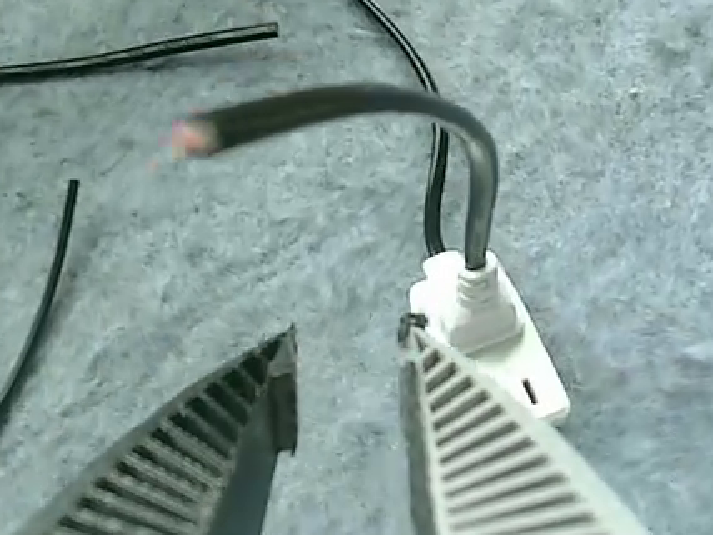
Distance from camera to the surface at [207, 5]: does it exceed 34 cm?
no
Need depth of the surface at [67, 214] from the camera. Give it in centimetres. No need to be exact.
23 cm
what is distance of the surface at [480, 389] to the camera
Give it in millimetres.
111 mm
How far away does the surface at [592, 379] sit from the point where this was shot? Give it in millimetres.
219 mm
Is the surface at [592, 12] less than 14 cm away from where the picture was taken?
no
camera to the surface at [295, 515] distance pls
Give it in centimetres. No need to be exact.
21 cm
